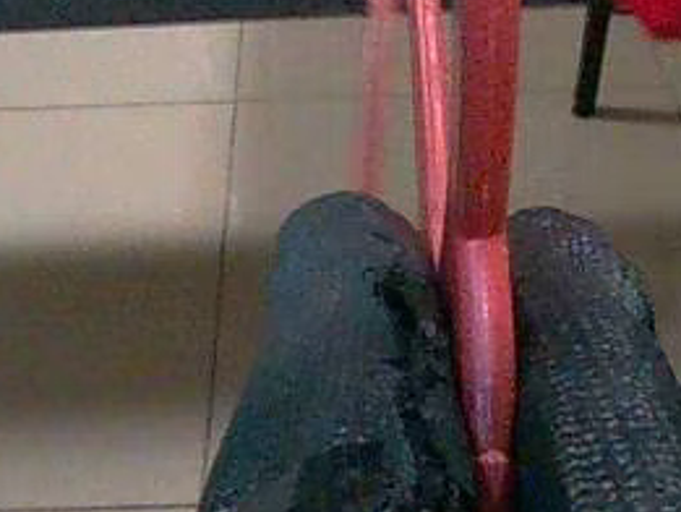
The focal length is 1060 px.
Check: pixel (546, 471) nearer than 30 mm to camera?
No
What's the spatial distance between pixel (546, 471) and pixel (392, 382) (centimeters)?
1.0 cm
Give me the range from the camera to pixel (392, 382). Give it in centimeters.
6.5 cm
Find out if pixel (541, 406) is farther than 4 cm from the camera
Yes
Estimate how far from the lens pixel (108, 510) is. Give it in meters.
0.901 m
